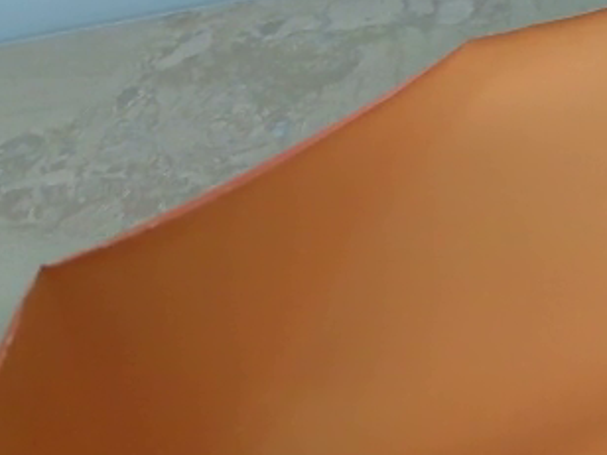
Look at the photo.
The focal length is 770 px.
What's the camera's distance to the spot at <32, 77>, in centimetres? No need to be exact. The spot at <32, 77> sits about 47cm away.
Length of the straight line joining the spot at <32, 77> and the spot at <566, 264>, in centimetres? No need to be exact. Approximately 44cm.
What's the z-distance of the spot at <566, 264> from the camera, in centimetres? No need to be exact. 10cm.
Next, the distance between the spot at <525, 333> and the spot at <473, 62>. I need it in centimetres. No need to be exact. 4cm
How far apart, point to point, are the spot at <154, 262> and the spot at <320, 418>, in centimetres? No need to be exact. It comes to 3cm.
